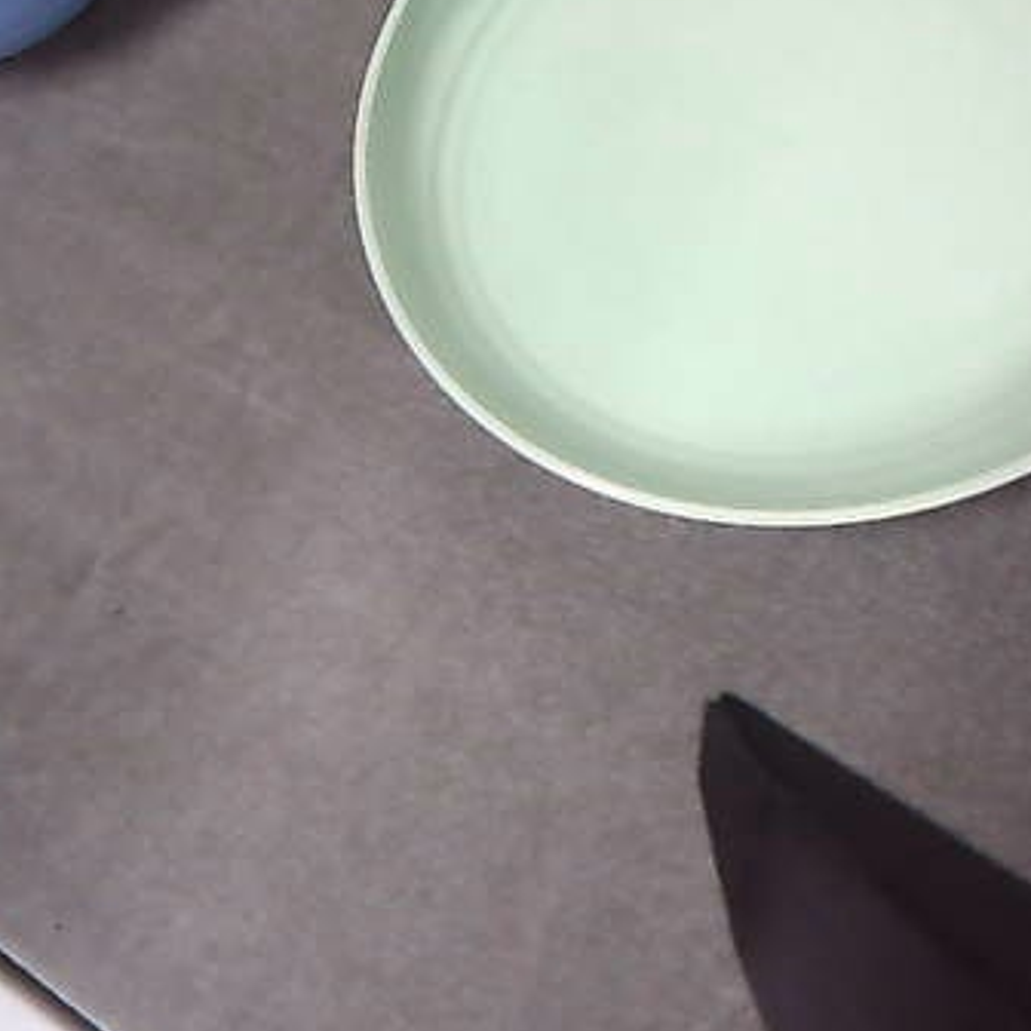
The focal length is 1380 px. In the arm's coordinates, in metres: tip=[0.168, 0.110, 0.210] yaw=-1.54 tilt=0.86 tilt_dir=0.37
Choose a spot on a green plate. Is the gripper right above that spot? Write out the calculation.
Green plate: pixel (823, 118)
Where the gripper would land: (665, 914)
Gap right in the picture ~ 0.055 m
Gap up in the picture ~ 0.178 m
Picture right, in the arm's axes = (cos(yaw), sin(yaw)) = (cos(-1.54), sin(-1.54)) = (0.031, -1.000)
Picture up, in the arm's axes = (-sin(yaw), cos(yaw)) = (1.000, 0.031)
Move = gap right * picture right + gap up * picture up = 0.055 * (0.031, -1.000) + 0.178 * (1.000, 0.031) = (0.180, -0.049) m
New position = tip + move = (0.168, 0.110) + (0.180, -0.049) = (0.348, 0.061) m
Distance to move = sqrt(0.180**2 + (-0.049)**2) = 0.187 m
Lined up (within 0.02 m)? 0.187 >= 0.02, so no
